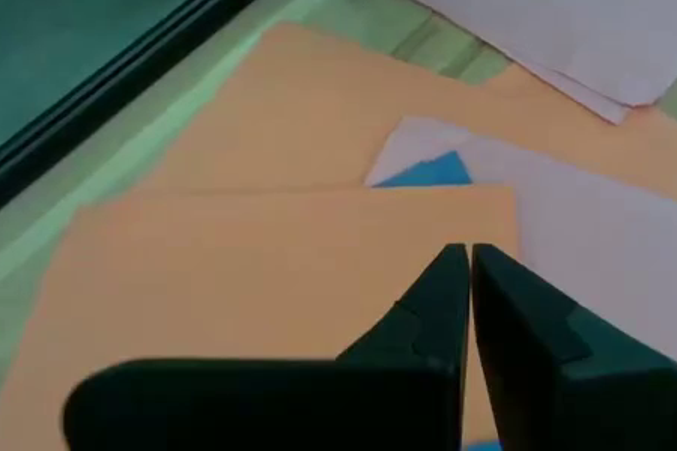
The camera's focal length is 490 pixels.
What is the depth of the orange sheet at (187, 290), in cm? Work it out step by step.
Physical size ≈ 30.9 cm
Edges: (19, 348), (490, 186)
Size in pixels = √((490 − 19)² + (348 − 186)²) = 498 px
Distance = focal length × physical size / size in pixels = 490 × 30.9 / 498 = 30.4 cm
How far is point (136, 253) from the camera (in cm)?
31.7
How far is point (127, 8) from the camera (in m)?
1.661
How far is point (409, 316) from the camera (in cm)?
7.0
